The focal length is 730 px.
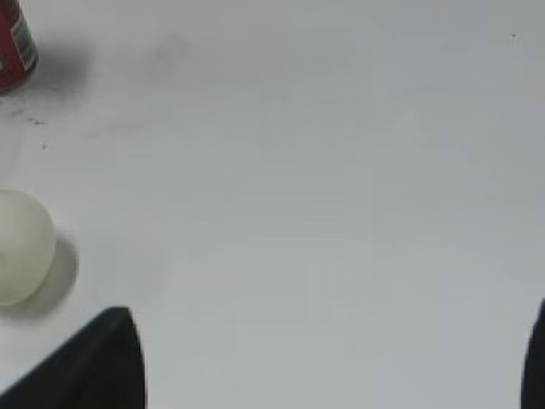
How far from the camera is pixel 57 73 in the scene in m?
0.55

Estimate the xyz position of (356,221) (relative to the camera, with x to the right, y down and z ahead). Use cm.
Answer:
(4.9, 1.0, 43.1)

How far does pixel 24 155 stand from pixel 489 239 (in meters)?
0.30

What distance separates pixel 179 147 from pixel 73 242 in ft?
0.30

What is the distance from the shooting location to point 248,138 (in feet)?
1.59

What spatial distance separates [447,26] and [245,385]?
0.31 metres

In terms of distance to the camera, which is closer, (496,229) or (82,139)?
(496,229)

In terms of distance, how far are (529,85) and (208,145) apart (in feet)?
0.72

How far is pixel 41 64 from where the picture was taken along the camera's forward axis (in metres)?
0.56

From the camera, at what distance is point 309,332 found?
388 mm

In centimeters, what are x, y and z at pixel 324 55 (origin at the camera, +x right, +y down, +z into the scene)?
(3.8, -10.7, 52.9)

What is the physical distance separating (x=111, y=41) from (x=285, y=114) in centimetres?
16.1

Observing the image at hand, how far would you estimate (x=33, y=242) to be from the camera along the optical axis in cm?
38.1

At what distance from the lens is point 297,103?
500mm

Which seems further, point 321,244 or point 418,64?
point 418,64

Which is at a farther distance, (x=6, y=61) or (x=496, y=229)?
(x=6, y=61)

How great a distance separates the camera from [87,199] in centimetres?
46.7

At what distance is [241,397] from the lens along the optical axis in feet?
1.21

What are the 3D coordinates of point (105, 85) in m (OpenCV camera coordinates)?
(-0.117, -0.084, 0.534)

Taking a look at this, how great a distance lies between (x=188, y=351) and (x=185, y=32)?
0.893 feet

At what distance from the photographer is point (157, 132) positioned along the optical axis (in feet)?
1.63
